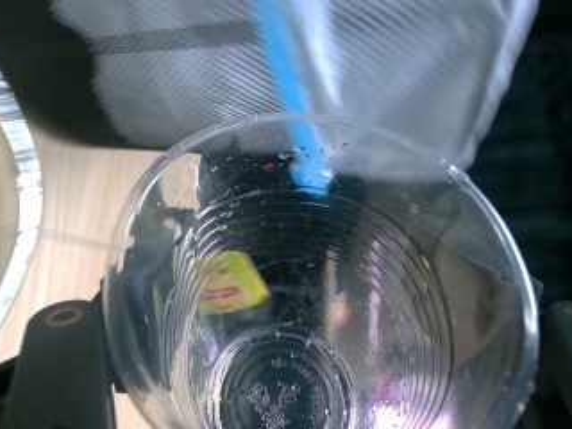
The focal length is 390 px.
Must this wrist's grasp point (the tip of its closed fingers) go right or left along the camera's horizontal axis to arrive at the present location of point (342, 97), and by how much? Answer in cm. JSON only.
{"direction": "right", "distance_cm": 2.4}

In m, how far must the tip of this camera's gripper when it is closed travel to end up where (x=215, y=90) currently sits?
0.126

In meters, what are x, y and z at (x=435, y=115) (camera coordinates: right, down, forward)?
(0.069, -0.046, 0.184)

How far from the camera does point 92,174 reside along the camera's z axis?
0.323 meters

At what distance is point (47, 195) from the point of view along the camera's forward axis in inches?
10.82

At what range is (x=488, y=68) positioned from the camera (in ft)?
0.550

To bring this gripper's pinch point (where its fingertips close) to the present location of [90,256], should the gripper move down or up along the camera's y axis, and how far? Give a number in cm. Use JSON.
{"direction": "down", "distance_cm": 3.0}

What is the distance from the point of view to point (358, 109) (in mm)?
186

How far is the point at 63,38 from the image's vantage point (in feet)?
0.665

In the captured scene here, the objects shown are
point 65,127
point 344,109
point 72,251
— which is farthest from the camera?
point 72,251

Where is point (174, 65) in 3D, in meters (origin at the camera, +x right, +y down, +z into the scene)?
(-0.059, -0.078, 0.200)

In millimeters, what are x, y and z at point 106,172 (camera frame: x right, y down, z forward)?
(-163, -38, 343)

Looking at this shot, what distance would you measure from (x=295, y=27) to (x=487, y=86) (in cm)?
8.6

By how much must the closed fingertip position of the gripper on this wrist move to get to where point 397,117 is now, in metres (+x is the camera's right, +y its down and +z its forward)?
(0.050, -0.052, 0.074)

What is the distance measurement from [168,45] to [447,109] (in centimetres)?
13.9

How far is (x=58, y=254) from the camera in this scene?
0.947 ft

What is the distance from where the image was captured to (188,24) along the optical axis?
0.604ft

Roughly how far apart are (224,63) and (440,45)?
0.100m

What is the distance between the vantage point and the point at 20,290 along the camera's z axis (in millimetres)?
254

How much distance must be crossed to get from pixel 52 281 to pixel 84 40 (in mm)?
181

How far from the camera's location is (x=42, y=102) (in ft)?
0.788

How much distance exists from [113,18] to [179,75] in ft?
0.136

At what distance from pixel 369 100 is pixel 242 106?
7.0 cm

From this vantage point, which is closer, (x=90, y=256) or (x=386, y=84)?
(x=386, y=84)

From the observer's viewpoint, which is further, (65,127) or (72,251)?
(72,251)

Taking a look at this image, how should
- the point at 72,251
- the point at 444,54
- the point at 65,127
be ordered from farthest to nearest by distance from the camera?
the point at 72,251 → the point at 65,127 → the point at 444,54
